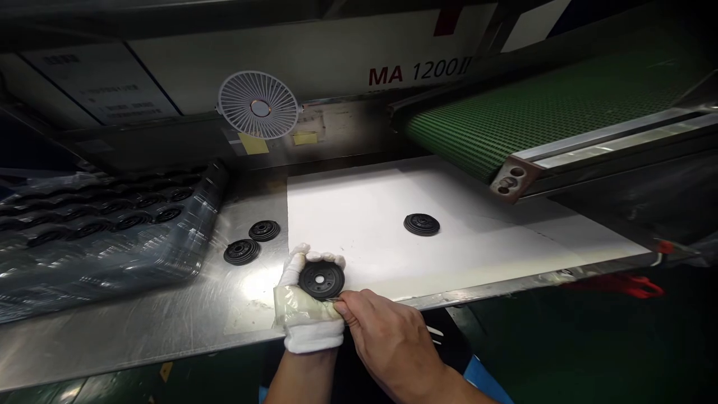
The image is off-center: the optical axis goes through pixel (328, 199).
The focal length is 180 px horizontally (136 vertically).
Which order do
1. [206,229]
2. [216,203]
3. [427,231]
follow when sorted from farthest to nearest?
[216,203] → [206,229] → [427,231]

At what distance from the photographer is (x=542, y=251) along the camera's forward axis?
0.288 metres

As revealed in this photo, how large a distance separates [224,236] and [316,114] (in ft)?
1.619

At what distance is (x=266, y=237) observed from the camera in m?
0.361

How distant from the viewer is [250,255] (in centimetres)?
32.0

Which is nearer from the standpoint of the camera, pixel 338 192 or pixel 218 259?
pixel 218 259

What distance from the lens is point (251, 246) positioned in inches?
13.09

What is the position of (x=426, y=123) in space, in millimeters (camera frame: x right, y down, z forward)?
(181, -186, 325)

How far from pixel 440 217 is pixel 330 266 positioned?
0.270 metres

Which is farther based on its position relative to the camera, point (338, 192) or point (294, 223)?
point (338, 192)

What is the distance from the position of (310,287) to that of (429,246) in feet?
0.730

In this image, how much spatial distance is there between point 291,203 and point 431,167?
17.00 inches

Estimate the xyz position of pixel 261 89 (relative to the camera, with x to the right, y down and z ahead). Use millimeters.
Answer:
(-125, -270, 327)

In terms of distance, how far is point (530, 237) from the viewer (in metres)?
0.310

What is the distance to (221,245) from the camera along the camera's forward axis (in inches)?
15.28

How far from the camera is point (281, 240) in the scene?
14.05 inches

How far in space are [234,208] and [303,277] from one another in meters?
0.331

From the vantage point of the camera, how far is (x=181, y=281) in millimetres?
299

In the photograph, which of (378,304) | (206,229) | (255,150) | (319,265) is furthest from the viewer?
(255,150)

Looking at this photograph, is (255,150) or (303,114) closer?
(303,114)

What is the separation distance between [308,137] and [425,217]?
441 mm

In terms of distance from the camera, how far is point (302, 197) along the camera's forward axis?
461mm

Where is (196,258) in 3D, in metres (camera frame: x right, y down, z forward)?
(-0.243, 0.144, 0.322)
